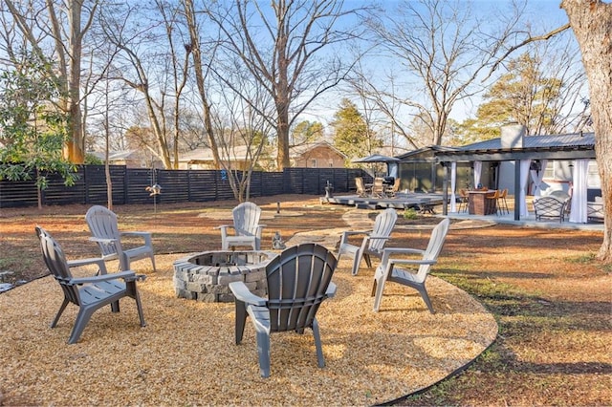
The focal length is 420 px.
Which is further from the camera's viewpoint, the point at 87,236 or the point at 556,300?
the point at 87,236

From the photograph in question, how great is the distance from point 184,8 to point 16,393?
1428 cm

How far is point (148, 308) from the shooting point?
3988mm

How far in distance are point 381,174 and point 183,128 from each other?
15.6 meters

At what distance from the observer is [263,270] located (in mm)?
4258

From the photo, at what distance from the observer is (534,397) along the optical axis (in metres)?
2.41

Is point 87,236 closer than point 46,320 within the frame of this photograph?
No

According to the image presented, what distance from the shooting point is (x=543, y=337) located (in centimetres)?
329

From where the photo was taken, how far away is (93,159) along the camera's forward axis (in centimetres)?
1642

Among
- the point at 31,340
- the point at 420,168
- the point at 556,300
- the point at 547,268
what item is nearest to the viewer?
the point at 31,340

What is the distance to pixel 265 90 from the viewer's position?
11.9 metres

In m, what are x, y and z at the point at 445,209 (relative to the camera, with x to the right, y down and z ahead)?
(4.26, 0.19, 12.73)

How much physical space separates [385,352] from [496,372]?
74 cm

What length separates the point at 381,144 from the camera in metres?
32.0

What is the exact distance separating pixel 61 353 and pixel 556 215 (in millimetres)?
11071

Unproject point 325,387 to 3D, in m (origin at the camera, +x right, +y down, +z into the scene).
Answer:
(0.12, 1.11, 2.52)

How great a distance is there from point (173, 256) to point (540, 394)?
5.32m

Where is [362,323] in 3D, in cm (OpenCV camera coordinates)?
(50, 105, 362)

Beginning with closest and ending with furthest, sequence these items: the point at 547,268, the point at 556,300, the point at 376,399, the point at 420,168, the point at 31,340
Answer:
the point at 376,399 → the point at 31,340 → the point at 556,300 → the point at 547,268 → the point at 420,168

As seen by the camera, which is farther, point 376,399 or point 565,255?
point 565,255

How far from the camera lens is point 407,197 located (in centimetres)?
1761

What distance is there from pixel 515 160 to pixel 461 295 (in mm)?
7914

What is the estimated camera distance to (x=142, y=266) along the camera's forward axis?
5766mm
